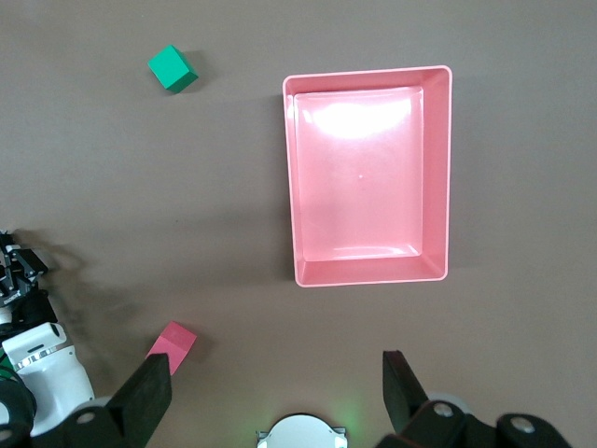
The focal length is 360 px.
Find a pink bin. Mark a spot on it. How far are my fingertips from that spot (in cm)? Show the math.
Where the fingertips would meet: at (276, 357), depth ≈ 16.4 cm
Pink bin: at (367, 133), depth ≈ 62.1 cm
Ahead = object depth - fingertip depth = 62.1 - 16.4 = 45.7 cm
Right of the fingertips ≈ 12.6 cm
Down from the fingertips ≈ -21.9 cm
Straight-line distance = sqrt(ahead^2 + right^2 + down^2) = sqrt(45.7^2 + 12.6^2 + (-21.9)^2) = 52.2 cm
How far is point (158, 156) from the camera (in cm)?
64.0
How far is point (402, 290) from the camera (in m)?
0.68
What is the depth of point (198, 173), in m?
0.65
